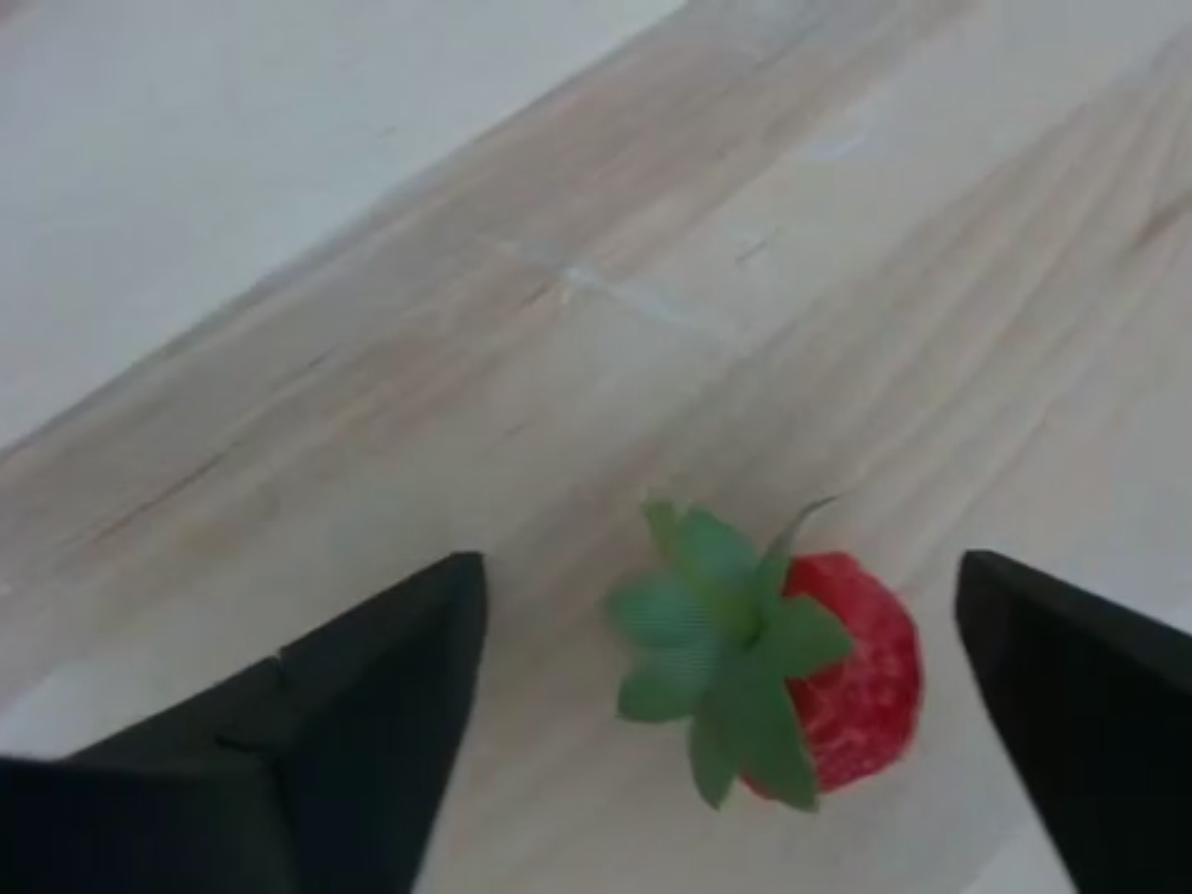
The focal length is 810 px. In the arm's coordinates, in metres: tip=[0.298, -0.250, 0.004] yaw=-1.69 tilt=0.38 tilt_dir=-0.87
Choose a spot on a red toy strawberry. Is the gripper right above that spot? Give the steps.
Red toy strawberry: pixel (833, 701)
Going straight down, the gripper lands at: (729, 594)
Gap right in the image ≈ 0.009 m
Gap up in the image ≈ -0.011 m
Image right, in the arm's axes = (cos(yaw), sin(yaw)) = (cos(-1.69), sin(-1.69)) = (-0.119, -0.993)
Image up, in the arm's axes = (-sin(yaw), cos(yaw)) = (0.993, -0.119)
Move = gap right × image right + gap up × image up = 0.009 × (-0.119, -0.993) + (-0.011) × (0.993, -0.119) = (-0.012, -0.008) m
Target = tip + move = (0.298, -0.250) + (-0.012, -0.008) = (0.286, -0.258) m
Distance to move = √((-0.012)² + (-0.008)²) = 0.014 m
Lined up (within 0.02 m)? 0.014 < 0.02, so yes
